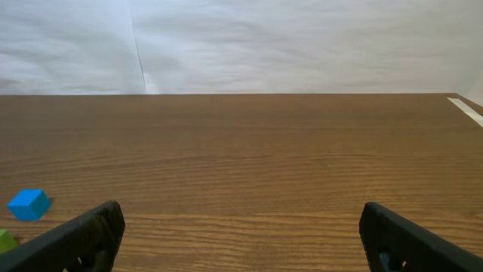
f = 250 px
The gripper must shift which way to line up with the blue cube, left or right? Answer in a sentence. Aligning the TCP with the blue cube requires a shift to the left.
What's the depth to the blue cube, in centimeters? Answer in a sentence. The distance from the camera to the blue cube comes out to 29.4 centimetres.
